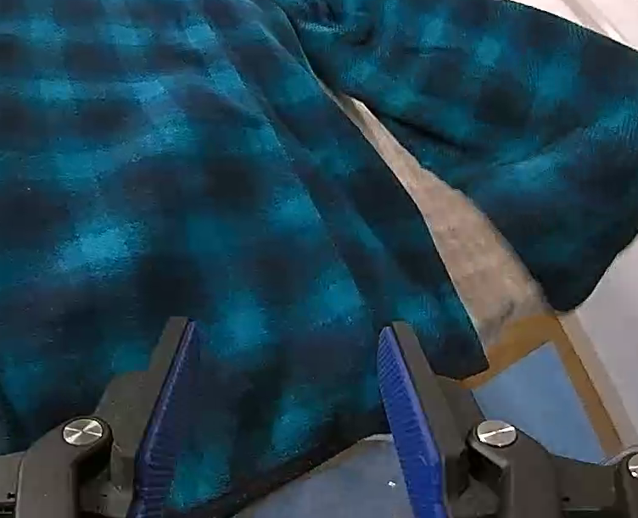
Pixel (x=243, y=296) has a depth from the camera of 22.2 cm.
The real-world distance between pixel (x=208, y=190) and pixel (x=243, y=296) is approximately 5.5 cm.
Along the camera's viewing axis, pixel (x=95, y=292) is 18.3 cm out.
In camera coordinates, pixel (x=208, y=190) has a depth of 23.9 cm.
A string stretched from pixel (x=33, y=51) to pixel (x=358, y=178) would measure 19.6 cm.
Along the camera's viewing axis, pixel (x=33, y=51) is 22.4 cm out.
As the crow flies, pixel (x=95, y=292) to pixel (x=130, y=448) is 12.0 cm.
